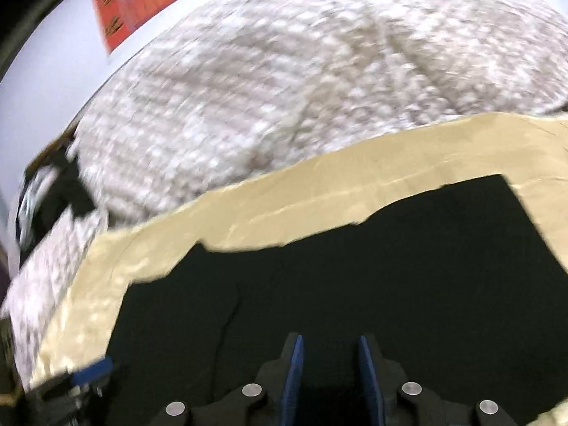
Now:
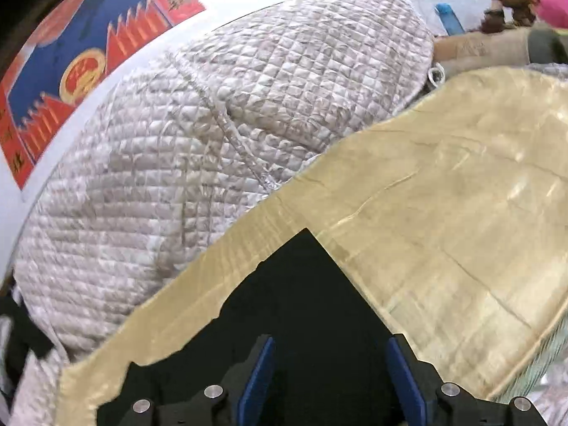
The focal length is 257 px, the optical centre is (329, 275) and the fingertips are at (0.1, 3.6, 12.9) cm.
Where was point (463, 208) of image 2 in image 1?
out of view
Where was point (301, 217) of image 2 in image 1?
[460, 163]
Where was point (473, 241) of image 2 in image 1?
out of view
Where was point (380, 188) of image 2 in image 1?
[542, 175]
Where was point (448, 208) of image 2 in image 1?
out of view
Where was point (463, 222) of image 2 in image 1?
out of view
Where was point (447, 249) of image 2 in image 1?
out of view
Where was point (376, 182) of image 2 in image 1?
[536, 168]
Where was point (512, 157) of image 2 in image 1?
out of view
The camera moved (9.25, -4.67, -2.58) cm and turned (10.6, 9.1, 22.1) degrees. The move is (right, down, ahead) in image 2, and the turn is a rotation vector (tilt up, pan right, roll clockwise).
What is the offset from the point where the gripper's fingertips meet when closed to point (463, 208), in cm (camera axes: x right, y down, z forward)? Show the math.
Match in image 1: out of view, so can't triangulate
Depth ≈ 18.3 cm
Right of the camera ≈ 10.9 cm
Down from the camera ≈ -5.5 cm
From the fingertips = (right, down, depth) − fingertips = (10.9, -5.5, 18.3) − (0.1, 3.6, 12.9) = (10.8, -9.1, 5.4) cm
Between the fingers? no
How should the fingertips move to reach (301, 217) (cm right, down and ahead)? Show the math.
Match in image 1: (460, 163)
Lens distortion: too large to triangulate
Depth ≈ 32.3 cm
Right of the camera ≈ -3.6 cm
Down from the camera ≈ -7.5 cm
From the fingertips = (right, down, depth) − fingertips = (-3.6, -7.5, 32.3) − (0.1, 3.6, 12.9) = (-3.7, -11.1, 19.4) cm
Between the fingers? no
